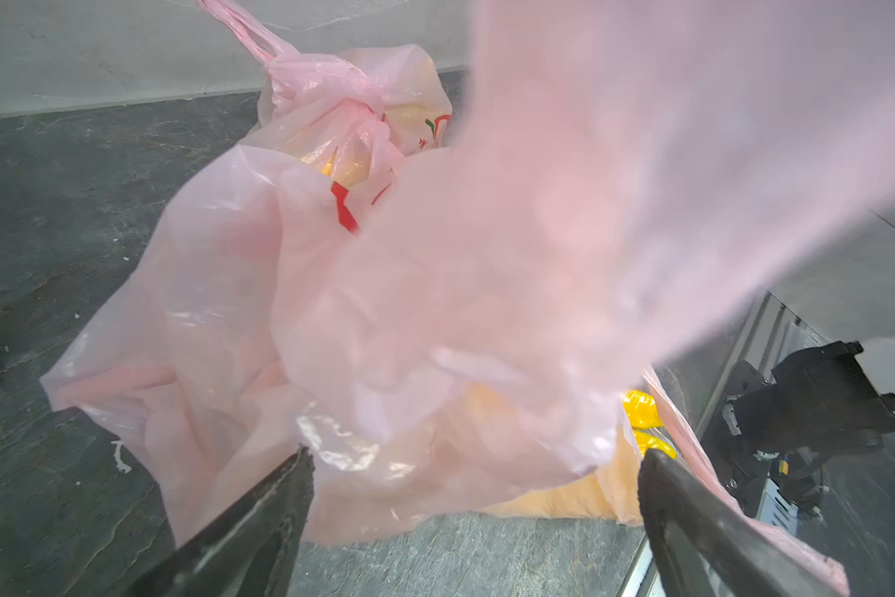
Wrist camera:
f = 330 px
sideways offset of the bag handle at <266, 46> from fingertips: 18.2 centimeters left
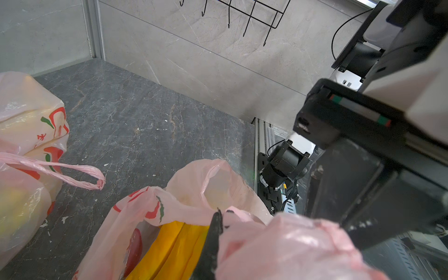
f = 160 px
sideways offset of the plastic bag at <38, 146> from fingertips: 28.1 centimeters left
